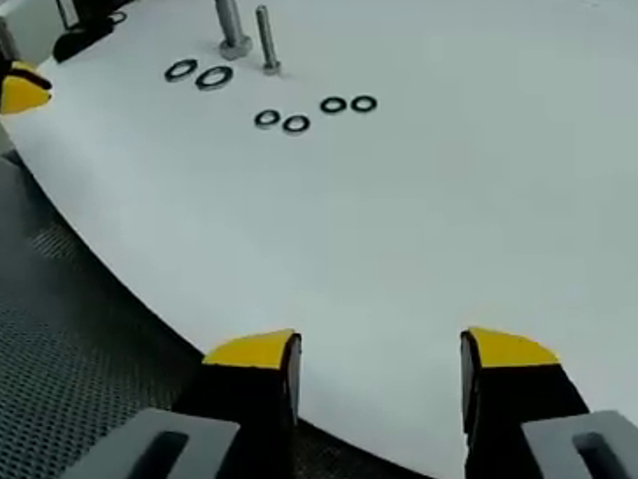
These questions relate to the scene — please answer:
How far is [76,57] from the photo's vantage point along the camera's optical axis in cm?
41.0

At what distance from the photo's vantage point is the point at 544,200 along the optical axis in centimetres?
18.8

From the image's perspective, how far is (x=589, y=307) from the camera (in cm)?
15.0

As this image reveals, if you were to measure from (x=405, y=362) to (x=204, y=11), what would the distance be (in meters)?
0.472

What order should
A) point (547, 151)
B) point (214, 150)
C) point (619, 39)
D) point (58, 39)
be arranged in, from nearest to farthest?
point (547, 151)
point (214, 150)
point (619, 39)
point (58, 39)

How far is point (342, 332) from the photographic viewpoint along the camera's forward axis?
169 millimetres

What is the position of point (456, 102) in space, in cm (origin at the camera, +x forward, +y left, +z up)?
(24.3, -10.0, 9.8)

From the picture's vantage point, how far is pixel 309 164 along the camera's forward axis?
227 millimetres

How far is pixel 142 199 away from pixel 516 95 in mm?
285

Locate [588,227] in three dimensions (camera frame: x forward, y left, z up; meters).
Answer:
(0.174, -0.154, 0.000)

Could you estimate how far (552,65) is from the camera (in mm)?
258

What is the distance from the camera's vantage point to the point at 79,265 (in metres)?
0.214

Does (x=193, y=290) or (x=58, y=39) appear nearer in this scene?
(x=193, y=290)

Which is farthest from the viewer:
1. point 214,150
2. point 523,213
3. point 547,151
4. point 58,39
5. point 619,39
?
point 58,39

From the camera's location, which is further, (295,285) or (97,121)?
(97,121)

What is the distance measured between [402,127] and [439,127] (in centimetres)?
2.5

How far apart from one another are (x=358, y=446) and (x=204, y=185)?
0.175 metres

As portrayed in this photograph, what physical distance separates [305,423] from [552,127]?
0.245 metres

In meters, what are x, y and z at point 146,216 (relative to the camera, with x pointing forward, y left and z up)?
(0.222, 0.112, 0.011)

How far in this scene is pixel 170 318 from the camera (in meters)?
0.183

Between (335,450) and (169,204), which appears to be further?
(169,204)

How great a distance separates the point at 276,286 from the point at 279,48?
241 mm

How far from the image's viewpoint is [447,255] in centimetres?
18.1
